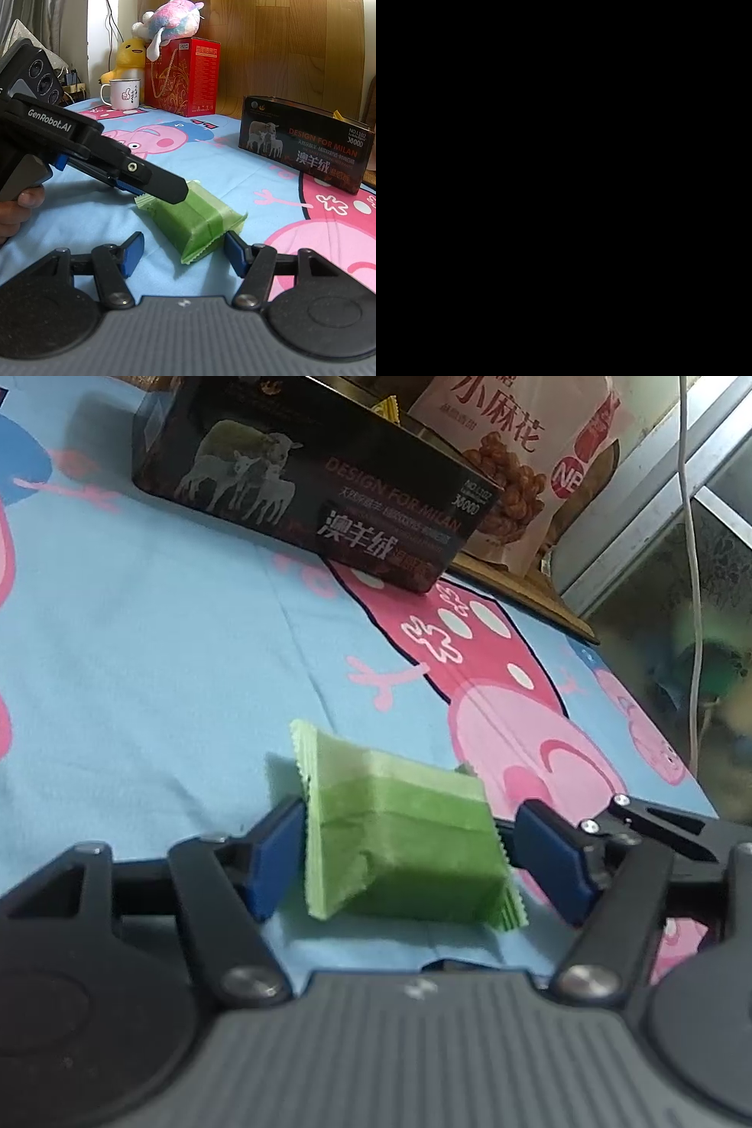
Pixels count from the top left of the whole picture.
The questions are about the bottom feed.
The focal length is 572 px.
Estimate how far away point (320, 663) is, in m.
0.227
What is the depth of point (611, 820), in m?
0.211
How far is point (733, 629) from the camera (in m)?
0.630
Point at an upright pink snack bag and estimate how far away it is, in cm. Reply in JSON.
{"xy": [521, 422], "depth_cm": 46.0}
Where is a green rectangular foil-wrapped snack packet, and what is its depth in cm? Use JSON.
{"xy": [407, 838], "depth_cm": 15.4}
